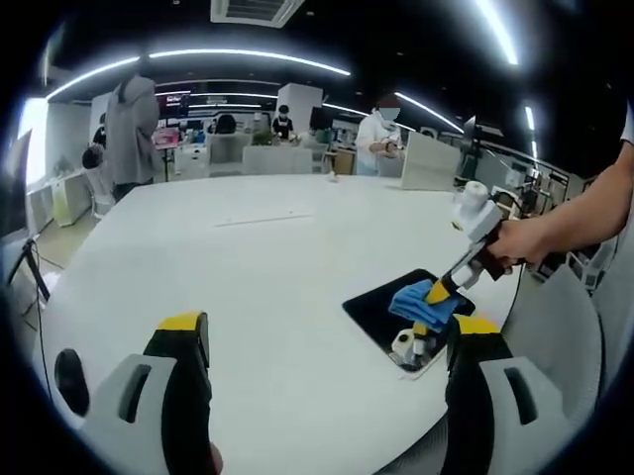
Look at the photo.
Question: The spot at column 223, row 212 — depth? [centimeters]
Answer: approx. 65.8 centimeters

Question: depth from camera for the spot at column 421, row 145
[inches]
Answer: approx. 44.7 inches

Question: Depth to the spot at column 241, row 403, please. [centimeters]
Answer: approx. 17.0 centimeters

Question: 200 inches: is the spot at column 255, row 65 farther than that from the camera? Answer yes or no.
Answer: no

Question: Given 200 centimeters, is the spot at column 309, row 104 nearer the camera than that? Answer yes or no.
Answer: no

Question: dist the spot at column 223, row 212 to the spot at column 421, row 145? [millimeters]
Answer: approx. 1186 millimeters

